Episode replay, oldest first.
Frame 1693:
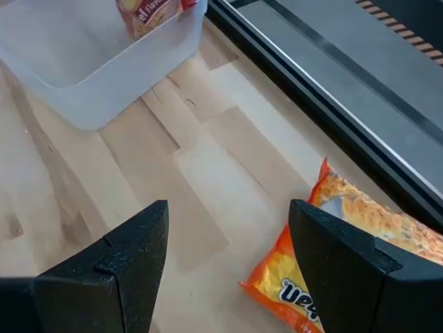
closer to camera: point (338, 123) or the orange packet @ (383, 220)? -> The orange packet @ (383, 220).
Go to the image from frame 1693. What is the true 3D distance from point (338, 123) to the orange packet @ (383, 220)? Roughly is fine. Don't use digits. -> Eleven centimetres.
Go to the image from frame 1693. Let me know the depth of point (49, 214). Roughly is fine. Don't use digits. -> Twenty-four centimetres.
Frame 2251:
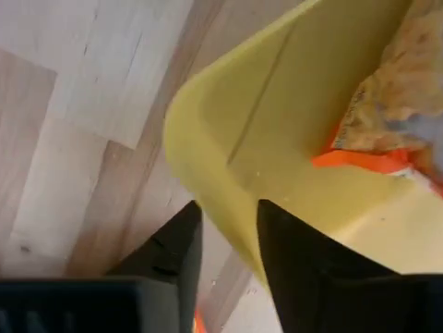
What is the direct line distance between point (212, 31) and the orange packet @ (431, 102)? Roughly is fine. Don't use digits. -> Nine centimetres.
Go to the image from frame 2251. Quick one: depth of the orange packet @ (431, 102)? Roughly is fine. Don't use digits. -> Eleven centimetres.
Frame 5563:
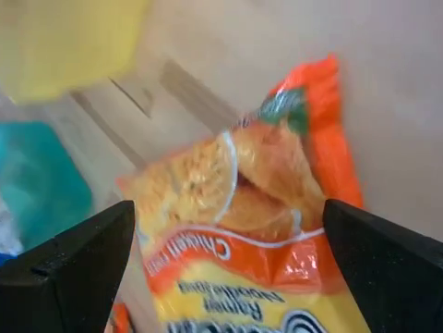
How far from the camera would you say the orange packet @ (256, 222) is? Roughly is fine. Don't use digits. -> Eleven centimetres.
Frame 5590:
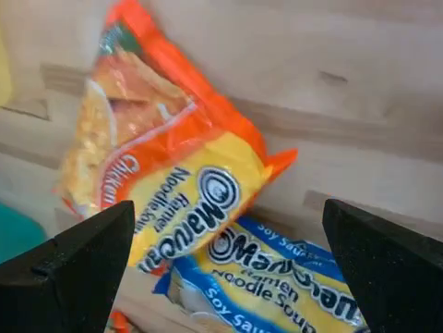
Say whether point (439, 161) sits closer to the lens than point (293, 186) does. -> Yep.
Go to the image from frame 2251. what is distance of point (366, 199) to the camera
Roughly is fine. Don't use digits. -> Seventeen centimetres.
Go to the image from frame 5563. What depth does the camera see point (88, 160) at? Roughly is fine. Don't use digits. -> Twenty-six centimetres.
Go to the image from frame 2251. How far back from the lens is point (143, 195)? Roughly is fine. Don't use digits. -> Fifteen centimetres.
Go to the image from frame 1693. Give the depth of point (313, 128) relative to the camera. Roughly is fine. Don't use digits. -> Thirty centimetres.
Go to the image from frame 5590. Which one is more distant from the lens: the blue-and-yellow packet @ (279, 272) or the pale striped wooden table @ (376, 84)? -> The blue-and-yellow packet.
